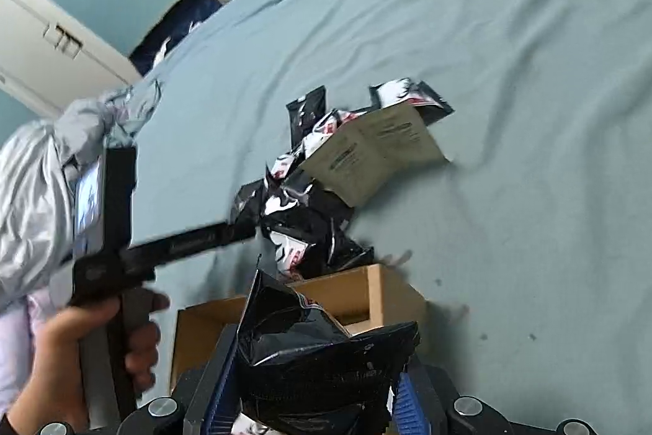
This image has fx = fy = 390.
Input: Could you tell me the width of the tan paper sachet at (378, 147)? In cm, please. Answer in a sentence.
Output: My estimate is 9.0 cm.
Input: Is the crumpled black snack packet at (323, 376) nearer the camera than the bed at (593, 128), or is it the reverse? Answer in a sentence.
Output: The crumpled black snack packet is closest.
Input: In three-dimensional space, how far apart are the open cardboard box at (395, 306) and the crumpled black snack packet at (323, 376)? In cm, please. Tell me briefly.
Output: roughly 10.3 cm
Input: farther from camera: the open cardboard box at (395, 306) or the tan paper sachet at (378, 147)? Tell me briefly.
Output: Farther: the tan paper sachet
